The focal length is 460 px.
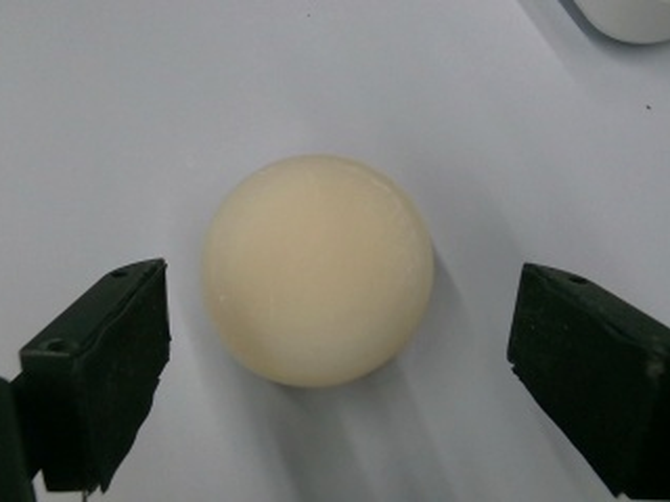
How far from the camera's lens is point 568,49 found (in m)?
0.189

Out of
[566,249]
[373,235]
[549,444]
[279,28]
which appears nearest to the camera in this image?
[373,235]

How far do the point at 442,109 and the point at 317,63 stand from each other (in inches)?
2.10

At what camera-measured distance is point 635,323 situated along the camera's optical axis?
7.4 cm

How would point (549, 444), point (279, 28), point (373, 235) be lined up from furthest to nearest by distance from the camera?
point (279, 28) → point (549, 444) → point (373, 235)

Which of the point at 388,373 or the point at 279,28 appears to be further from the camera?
the point at 279,28

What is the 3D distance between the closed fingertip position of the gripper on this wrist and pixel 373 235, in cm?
1.7

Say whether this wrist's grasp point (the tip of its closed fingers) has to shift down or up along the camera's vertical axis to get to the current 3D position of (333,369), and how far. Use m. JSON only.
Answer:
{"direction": "down", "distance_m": 0.025}

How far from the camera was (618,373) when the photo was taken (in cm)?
7.1

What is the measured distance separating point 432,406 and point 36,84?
7.72 inches

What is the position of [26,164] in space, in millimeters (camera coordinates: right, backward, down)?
(-120, -166, -34)

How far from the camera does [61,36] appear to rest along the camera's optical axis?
18.6cm

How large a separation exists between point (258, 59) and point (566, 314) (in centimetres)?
15.4

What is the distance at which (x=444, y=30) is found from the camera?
191 mm

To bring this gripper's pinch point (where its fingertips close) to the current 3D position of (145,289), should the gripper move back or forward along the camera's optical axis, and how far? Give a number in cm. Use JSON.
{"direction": "back", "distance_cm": 3.4}

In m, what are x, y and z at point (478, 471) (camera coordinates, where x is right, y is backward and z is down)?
(0.042, -0.138, 0.065)

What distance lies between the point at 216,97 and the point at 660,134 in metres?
0.167

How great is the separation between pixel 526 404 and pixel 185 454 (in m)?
0.106

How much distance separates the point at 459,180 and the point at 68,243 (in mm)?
143

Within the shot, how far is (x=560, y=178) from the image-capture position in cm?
17.0

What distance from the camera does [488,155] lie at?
6.77 inches

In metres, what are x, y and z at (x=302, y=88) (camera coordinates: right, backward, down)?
(-0.013, -0.180, -0.064)

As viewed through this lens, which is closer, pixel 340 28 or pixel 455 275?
pixel 455 275

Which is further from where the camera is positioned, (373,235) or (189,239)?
(189,239)

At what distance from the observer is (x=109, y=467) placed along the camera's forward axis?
65mm

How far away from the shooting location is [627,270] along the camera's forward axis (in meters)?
0.160

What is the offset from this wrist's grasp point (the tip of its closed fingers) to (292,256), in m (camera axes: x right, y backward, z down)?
(-0.010, -0.004, -0.005)
